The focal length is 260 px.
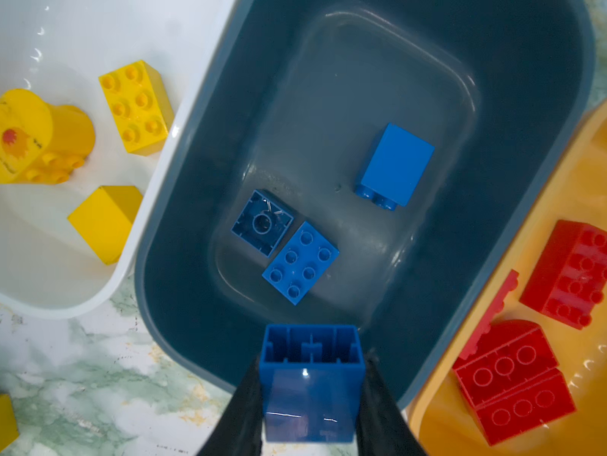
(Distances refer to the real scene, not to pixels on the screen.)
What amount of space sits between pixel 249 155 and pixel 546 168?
169 millimetres

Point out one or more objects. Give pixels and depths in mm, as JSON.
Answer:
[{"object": "held blue brick", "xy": [310, 398], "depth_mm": 80}, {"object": "red studded block", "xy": [576, 272], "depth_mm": 171}, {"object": "orange tub", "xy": [592, 158], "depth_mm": 176}, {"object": "slate tub", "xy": [355, 59], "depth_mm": 175}]

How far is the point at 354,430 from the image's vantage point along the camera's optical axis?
0.268ft

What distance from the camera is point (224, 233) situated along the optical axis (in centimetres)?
19.4

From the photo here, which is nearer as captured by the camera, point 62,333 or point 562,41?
point 562,41

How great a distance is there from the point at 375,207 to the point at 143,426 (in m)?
0.260

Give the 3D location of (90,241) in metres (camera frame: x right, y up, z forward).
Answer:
(-0.139, -0.008, 0.168)

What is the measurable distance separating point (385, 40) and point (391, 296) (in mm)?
169

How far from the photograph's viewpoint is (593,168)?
178 millimetres

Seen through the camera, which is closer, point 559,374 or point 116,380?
point 559,374

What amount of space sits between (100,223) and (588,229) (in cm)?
32.0

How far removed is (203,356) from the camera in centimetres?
14.7

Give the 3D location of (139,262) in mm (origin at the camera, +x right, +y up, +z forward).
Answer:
(-85, -16, 133)

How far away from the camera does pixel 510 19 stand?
0.130 m

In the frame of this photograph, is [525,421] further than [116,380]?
No

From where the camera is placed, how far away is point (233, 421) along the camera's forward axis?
0.063 metres

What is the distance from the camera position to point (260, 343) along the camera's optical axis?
0.588 ft

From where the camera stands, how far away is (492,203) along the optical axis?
0.457 ft
